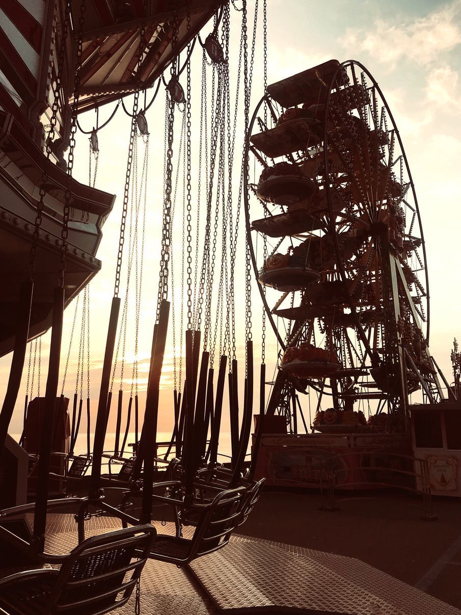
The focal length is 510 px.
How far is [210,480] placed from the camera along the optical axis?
5140mm

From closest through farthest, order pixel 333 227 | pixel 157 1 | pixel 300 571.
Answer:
pixel 300 571, pixel 157 1, pixel 333 227

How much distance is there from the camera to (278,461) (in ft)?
43.5

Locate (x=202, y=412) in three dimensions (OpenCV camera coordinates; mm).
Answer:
(-233, 891, 4282)

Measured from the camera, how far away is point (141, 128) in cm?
1034

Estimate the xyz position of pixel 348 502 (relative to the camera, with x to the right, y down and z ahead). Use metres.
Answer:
(2.54, 4.19, 10.89)

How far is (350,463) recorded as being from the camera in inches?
492

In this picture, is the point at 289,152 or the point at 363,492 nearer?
the point at 363,492

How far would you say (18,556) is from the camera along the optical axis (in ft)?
14.5

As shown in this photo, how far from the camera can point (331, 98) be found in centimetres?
2187

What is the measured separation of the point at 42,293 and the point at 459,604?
584 centimetres

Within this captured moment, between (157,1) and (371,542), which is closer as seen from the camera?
(371,542)

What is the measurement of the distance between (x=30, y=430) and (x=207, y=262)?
7632 mm

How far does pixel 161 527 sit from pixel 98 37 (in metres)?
8.02

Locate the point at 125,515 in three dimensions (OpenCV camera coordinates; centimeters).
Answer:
(-66, 132, 320)

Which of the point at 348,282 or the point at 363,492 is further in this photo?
the point at 348,282

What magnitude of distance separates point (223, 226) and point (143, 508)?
12.8 feet

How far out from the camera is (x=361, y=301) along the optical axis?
21401mm

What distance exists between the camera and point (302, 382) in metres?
21.1

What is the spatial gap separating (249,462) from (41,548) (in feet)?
36.4

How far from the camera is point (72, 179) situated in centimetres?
536

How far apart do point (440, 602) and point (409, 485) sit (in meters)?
9.03

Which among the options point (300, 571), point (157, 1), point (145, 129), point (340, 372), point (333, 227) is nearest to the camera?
point (300, 571)
